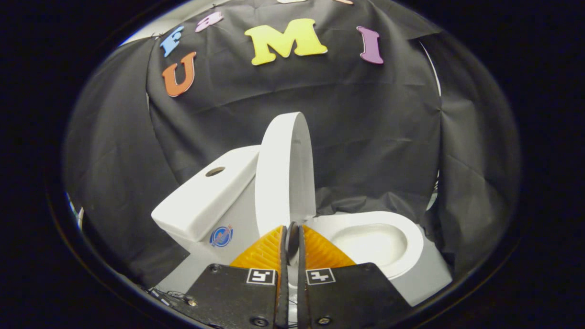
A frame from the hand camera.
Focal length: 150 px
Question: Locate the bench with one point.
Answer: No bench in view, so I can't say.

Question: Estimate the distance between the camera and the spot at 195,119. Answer in a sentence.
Answer: The spot at 195,119 lies at roughly 34.9 inches from the camera.

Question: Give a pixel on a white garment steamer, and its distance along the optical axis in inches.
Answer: There isn't a white garment steamer in this view.

Question: I want the one farther from the camera, the spot at 259,122 or the lid seen at 282,176. Answer in a sentence.
Answer: From the camera's viewpoint, the farther of the spot at 259,122 and the lid seen at 282,176 is the spot at 259,122.

Question: what's the gap in depth from the spot at 405,167 to the spot at 184,154
Answer in a sentence.
Answer: In this image, the spot at 184,154 is behind the spot at 405,167 by roughly 7.8 inches.

